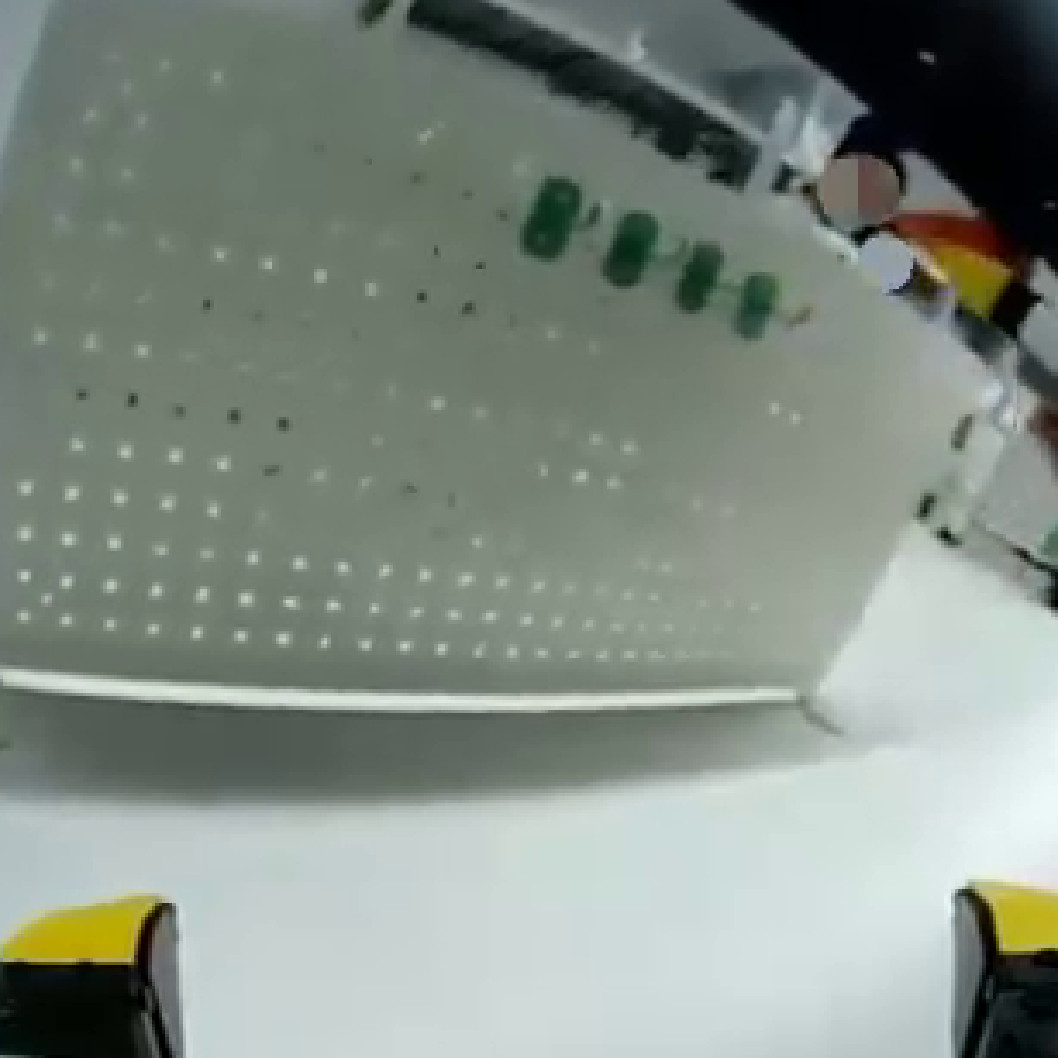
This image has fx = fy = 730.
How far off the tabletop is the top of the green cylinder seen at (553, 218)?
33.1 centimetres
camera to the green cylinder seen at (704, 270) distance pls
40.2 centimetres
